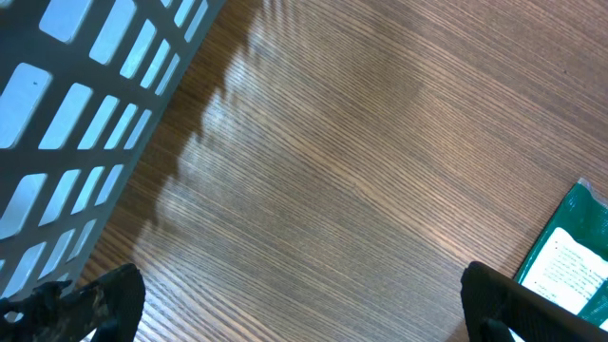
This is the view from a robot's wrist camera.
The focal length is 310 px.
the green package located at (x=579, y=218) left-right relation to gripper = right
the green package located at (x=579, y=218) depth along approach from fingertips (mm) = 130
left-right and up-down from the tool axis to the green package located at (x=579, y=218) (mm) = right by 217, then down by 66
